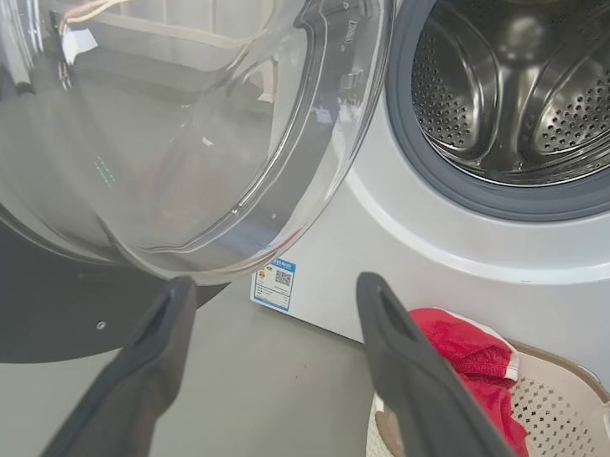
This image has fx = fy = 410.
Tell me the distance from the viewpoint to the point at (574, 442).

53.6cm.

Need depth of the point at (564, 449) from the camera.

54.6cm.

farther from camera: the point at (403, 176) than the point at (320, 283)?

No.

